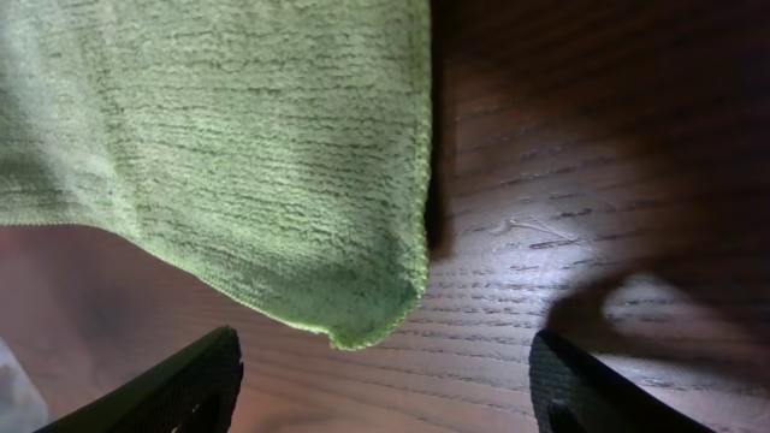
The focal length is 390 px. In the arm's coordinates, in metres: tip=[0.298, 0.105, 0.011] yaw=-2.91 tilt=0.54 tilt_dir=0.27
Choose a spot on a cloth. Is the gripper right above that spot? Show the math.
Cloth: pixel (214, 122)
Where the gripper would land: (402, 330)
Gap right in the picture ≈ -0.079 m
Gap up in the picture ≈ 0.044 m
Picture right, in the arm's axes = (cos(yaw), sin(yaw)) = (cos(-2.91), sin(-2.91)) = (-0.973, -0.230)
Picture up, in the arm's axes = (-sin(yaw), cos(yaw)) = (0.230, -0.973)
Move = gap right × picture right + gap up × picture up = -0.079 × (-0.973, -0.230) + 0.044 × (0.230, -0.973) = (0.087, -0.025) m
Goal = tip + move = (0.298, 0.105) + (0.087, -0.025) = (0.385, 0.080) m
Distance to move = √(0.087² + (-0.025)²) = 0.091 m
Lined up (within 0.02 m)? 0.091 ≥ 0.02, so no
